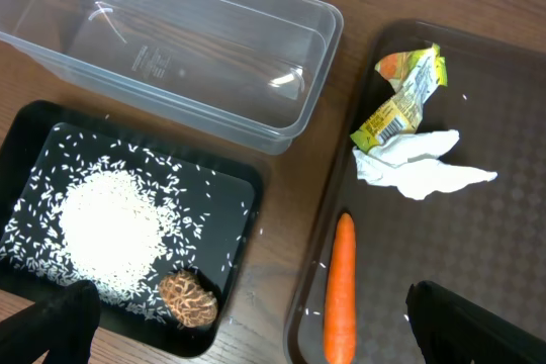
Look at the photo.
Which vertical way does the arm shift, in its camera's picture, to aim straight at the orange carrot at <340, 328>?
=> Down.
Is the white tissue at <400, 163> leftward or rightward of the gripper?
=> Right.
I need to line up with the orange carrot at <340, 328>. How far sideways?
=> 7.8 centimetres right.
fingers to the black tray at <185, 343> how far
=> About 26.6 centimetres.
How much farther forward along the gripper's pointing direction is the orange carrot at <340, 328> than the fingertips?
=> About 14.2 centimetres.
